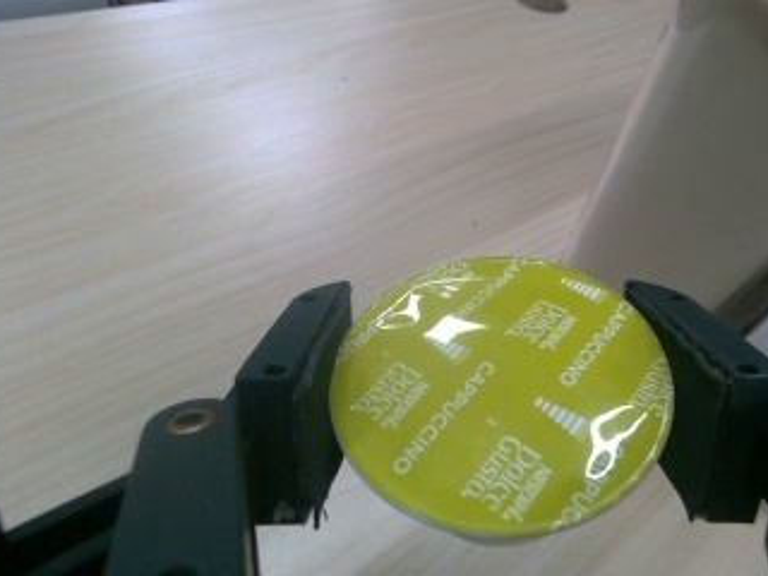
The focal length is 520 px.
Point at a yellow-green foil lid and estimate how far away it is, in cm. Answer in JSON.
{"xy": [502, 390], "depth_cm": 7.4}
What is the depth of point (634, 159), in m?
0.169
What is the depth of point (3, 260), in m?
0.203
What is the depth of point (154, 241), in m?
0.221
